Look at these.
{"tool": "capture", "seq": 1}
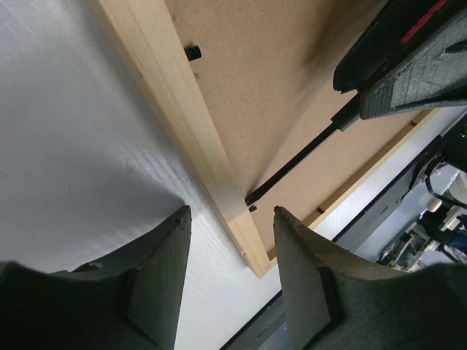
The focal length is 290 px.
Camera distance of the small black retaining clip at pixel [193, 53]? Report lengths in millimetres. ~94 mm
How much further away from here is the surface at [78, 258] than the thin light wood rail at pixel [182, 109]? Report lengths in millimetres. ~21 mm
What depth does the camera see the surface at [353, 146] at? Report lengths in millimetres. ~224 mm
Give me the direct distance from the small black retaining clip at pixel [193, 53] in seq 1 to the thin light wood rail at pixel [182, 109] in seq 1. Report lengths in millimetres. ~19 mm
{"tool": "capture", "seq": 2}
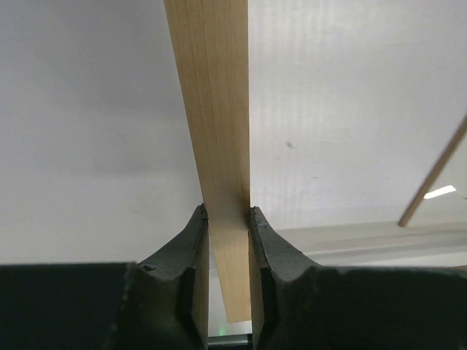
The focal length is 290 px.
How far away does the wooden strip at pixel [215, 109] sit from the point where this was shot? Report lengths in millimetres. ~104 mm
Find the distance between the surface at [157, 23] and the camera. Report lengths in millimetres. ~148 mm
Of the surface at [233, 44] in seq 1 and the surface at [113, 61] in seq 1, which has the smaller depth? The surface at [113, 61] in seq 1
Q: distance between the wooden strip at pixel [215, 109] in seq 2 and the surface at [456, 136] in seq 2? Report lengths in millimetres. ~192 mm
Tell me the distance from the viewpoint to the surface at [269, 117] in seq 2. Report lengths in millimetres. ~185 mm
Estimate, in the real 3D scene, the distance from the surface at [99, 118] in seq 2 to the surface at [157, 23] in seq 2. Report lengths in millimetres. ~67 mm
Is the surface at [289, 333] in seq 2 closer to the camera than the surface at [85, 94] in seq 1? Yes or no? Yes
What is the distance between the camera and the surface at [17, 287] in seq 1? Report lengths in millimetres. ~35 mm
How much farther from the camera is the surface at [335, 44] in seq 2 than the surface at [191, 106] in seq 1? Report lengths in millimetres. 61 mm
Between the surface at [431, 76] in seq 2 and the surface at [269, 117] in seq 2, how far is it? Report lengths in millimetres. ~103 mm
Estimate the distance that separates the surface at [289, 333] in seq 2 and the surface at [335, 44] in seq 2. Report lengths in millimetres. ~156 mm
